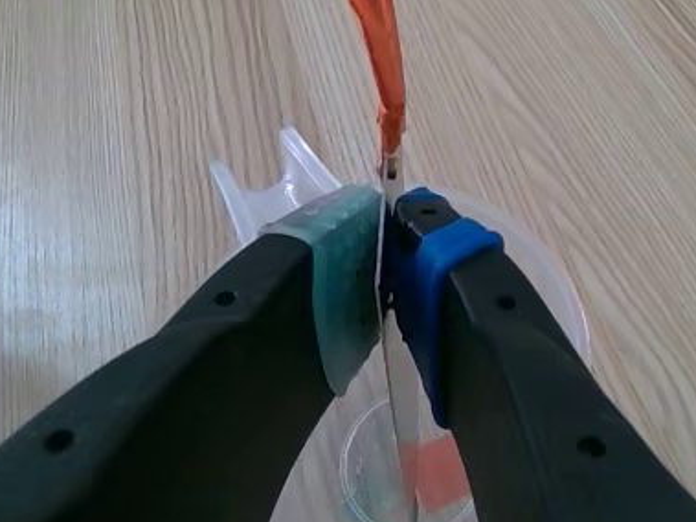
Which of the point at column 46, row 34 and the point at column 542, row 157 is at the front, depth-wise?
point at column 542, row 157

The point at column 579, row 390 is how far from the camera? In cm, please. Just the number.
7.1

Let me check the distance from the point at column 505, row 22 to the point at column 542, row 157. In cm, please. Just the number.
8.4

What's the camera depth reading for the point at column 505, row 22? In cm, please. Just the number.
33.4

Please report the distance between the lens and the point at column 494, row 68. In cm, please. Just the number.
32.0

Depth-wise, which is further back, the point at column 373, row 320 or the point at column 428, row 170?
point at column 428, row 170

